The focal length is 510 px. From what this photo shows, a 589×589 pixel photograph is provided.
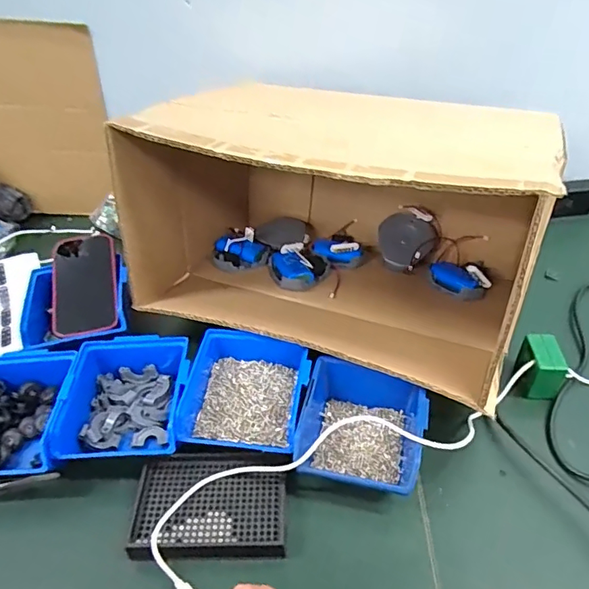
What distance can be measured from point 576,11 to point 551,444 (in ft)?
2.373

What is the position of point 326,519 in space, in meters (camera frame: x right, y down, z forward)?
(0.029, 0.203, 0.456)

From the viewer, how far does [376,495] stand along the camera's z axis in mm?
475

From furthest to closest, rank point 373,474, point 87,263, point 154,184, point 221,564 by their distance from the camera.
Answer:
point 87,263
point 154,184
point 373,474
point 221,564

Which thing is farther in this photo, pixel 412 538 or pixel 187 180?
pixel 187 180

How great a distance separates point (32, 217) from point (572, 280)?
875 mm

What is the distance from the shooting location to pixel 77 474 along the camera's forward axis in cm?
51.1

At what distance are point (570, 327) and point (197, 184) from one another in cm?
51.2

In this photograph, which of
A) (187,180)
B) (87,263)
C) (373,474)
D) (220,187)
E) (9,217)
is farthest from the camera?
(87,263)

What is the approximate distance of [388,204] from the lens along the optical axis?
0.728 m

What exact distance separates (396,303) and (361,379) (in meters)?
0.141

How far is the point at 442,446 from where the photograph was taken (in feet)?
1.451

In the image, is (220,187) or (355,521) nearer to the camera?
(355,521)

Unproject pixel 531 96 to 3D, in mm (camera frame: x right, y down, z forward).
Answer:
(425, -354, 907)

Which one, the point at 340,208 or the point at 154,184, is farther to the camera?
the point at 340,208

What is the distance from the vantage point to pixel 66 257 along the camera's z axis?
1232 millimetres

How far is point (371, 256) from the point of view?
0.736m

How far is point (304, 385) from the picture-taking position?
49.8cm

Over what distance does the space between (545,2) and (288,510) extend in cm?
89.2

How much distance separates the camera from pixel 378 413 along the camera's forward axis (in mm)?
541

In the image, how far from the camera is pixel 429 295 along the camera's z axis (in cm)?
65.7

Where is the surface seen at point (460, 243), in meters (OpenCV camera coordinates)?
(0.225, -0.069, 0.687)
